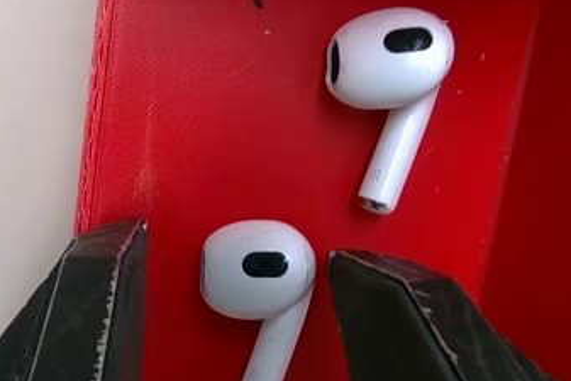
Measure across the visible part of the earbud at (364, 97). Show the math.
True size ≈ 1.7 cm
Edges: (327, 83), (428, 123)
Size in pixels = sqrt((428 - 327)^2 + (123 - 83)^2) = 109 px
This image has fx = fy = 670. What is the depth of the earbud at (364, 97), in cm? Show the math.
Distance = focal length * true size / size in pixels = 670 * 1.7 / 109 = 10.4 cm
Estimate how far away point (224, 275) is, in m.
0.100
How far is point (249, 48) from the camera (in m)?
0.103
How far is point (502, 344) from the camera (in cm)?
7.3
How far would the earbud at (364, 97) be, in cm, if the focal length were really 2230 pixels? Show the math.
Distance = focal length * true size / size in pixels = 2230 * 1.7 / 109 = 34.8 cm
